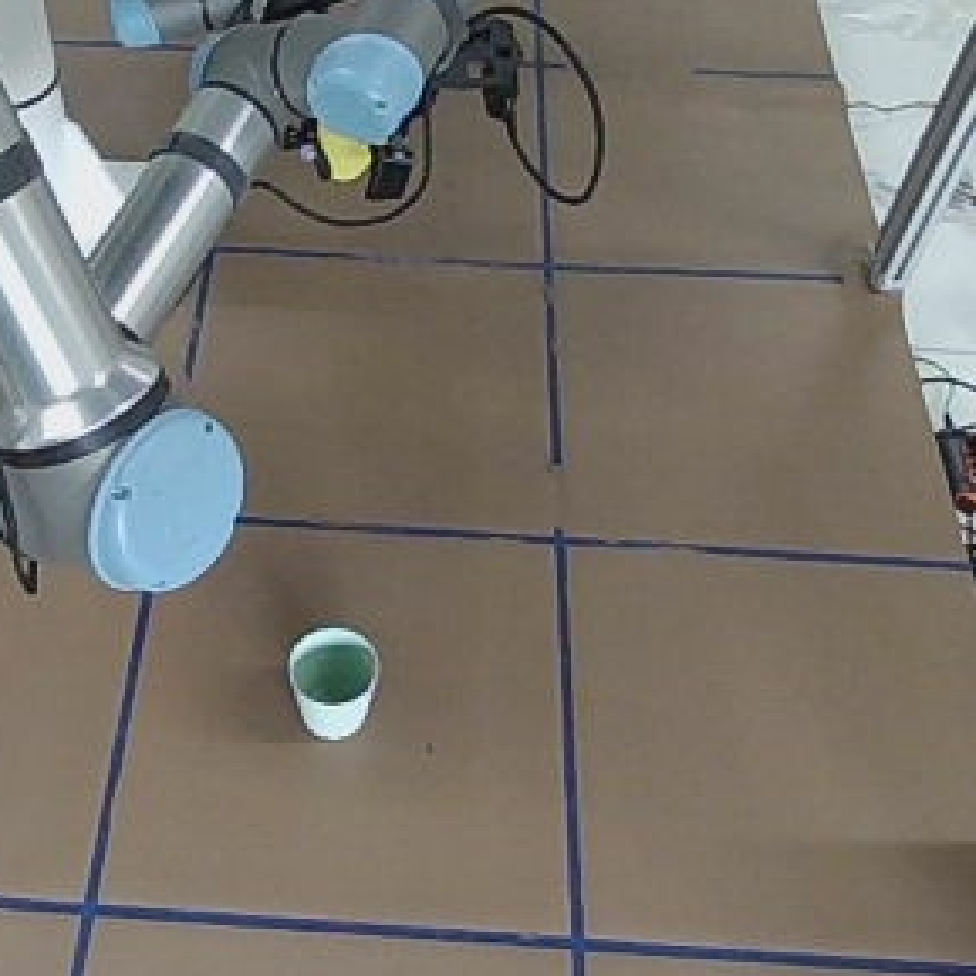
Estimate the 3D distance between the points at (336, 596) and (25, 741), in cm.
31.8
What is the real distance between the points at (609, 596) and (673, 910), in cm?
30.8
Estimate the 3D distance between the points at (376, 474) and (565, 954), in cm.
51.3
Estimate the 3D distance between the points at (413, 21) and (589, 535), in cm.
53.4
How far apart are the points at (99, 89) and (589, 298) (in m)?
0.722
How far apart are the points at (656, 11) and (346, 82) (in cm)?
109.1
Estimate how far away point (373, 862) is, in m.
1.048
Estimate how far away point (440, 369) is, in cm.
137.0
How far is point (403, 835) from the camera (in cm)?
105.9
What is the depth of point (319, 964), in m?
0.998
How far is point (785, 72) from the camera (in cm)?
169.1
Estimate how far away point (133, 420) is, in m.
0.742
